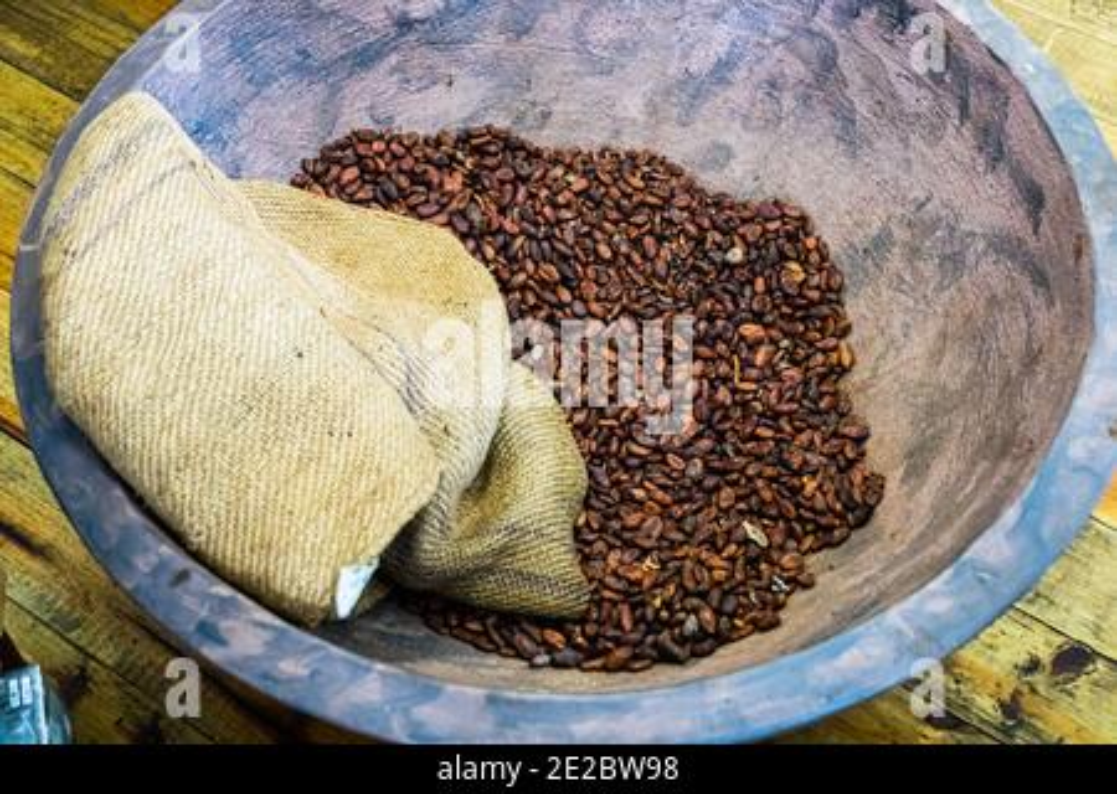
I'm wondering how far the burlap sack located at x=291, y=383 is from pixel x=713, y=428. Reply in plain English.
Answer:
approx 0.43 metres
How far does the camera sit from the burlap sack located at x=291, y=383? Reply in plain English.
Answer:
Maybe 1.77 metres.
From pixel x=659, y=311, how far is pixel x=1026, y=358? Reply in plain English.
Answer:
About 0.38 metres apart.
